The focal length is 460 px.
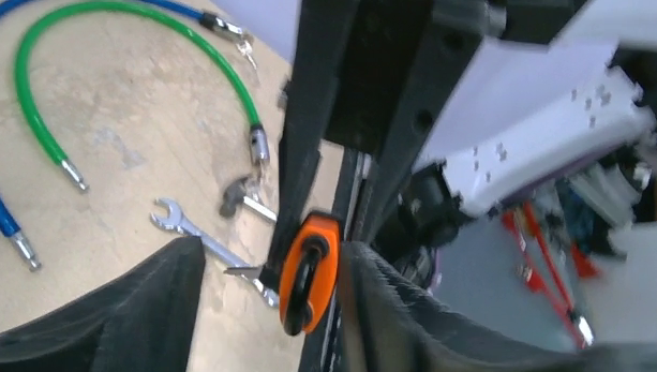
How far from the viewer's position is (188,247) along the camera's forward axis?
0.127 meters

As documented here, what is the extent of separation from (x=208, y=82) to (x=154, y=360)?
1.797 feet

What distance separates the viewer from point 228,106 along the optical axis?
0.600 m

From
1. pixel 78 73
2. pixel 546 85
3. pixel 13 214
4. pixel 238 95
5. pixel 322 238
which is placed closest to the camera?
pixel 322 238

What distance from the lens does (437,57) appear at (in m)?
0.175

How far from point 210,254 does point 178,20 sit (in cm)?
33.9

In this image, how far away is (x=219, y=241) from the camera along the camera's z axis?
480 mm

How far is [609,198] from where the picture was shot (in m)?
1.394

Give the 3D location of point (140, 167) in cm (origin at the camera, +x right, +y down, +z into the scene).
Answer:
(-19.4, -1.9, 46.3)

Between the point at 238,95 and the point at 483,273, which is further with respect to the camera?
the point at 483,273

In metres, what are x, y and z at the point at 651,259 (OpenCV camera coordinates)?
(1.727, 0.395, 2.618)

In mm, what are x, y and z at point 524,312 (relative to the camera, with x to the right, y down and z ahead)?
(327, 211, 806)

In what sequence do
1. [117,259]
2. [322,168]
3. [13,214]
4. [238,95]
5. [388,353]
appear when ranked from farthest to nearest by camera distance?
[322,168], [238,95], [117,259], [13,214], [388,353]

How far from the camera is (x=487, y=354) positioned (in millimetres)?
64

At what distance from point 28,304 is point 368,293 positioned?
339 mm

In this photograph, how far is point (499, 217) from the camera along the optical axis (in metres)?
0.938

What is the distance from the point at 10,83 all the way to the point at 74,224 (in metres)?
0.156

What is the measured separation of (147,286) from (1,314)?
308 mm

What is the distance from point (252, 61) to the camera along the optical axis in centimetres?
69.0

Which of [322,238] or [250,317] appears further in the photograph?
[250,317]

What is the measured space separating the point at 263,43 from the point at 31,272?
1.665ft

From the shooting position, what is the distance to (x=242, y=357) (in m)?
0.431

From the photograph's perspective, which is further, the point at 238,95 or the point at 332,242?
the point at 238,95
